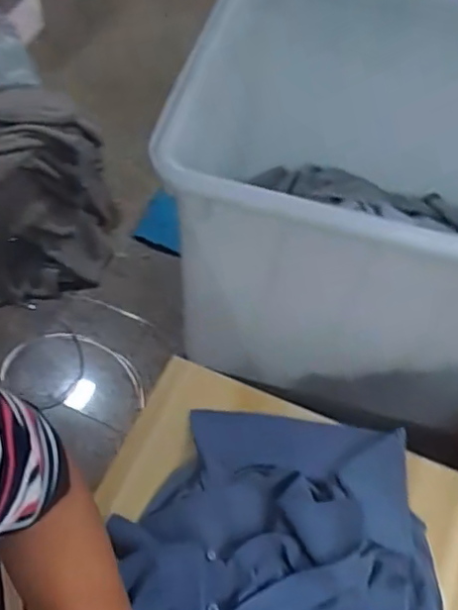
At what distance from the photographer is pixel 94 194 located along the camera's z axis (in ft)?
5.85

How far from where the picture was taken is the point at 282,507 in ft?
2.14

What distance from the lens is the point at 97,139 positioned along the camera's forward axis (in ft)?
5.80

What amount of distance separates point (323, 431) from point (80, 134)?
1.27 meters

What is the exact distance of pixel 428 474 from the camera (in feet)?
2.45

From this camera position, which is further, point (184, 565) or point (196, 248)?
point (196, 248)

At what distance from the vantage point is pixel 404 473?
2.323 ft

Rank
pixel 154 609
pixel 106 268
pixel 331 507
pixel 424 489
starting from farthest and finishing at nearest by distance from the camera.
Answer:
1. pixel 106 268
2. pixel 424 489
3. pixel 331 507
4. pixel 154 609

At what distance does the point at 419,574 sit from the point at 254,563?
0.19m

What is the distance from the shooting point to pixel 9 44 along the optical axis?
2197mm

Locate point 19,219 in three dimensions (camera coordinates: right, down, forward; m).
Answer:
(-0.549, -0.219, 1.595)

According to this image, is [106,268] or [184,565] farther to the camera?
[106,268]

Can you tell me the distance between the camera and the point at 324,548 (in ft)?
2.06

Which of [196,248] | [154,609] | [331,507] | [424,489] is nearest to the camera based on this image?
[154,609]

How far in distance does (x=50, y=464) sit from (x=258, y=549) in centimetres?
33.2

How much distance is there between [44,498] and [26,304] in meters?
1.36

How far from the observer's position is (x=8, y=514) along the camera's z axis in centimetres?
33.5

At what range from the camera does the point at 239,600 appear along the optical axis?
1.909ft

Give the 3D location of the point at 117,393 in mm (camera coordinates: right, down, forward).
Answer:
(-298, 238, 1587)

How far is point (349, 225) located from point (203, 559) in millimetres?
542

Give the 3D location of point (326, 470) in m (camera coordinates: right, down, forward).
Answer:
(0.114, 0.196, 0.709)

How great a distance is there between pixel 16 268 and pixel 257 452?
3.716ft

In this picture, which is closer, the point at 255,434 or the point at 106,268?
the point at 255,434
